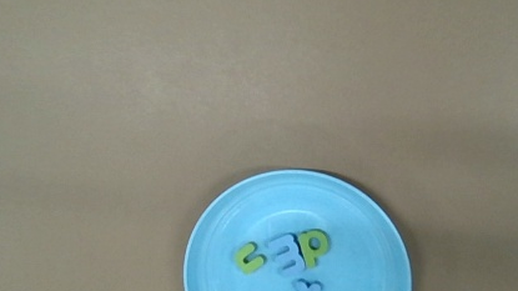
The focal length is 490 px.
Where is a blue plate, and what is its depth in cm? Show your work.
Location: (300, 281)
Endpoints: (185, 279), (410, 279)
Size in pixels = 410 - 185 = 225 px
Physical size ≈ 19.8 cm
Depth = focal length × physical size / size in pixels = 490 × 19.8 / 225 = 43.1 cm
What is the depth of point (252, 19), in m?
0.419
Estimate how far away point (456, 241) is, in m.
0.423
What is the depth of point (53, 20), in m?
0.445
